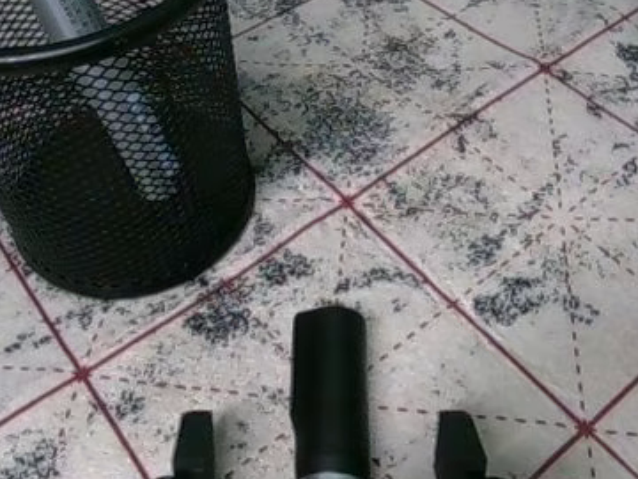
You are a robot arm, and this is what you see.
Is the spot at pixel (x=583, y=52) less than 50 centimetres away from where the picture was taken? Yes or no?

Yes

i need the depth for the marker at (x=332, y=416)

17.6 centimetres

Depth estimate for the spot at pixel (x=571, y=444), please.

18.9 centimetres

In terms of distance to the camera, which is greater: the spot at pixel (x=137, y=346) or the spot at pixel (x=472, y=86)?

The spot at pixel (x=472, y=86)

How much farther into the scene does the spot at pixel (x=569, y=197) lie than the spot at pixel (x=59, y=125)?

7.8 centimetres

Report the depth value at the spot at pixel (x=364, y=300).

21.5 centimetres

